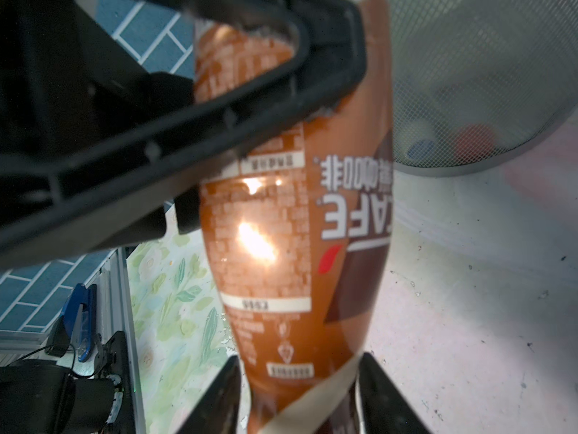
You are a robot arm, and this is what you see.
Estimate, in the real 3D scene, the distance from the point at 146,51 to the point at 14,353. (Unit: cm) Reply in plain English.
approx 66 centimetres

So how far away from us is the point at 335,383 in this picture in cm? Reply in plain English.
About 6 centimetres.

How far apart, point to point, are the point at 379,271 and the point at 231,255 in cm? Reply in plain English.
That's roughly 4 centimetres.

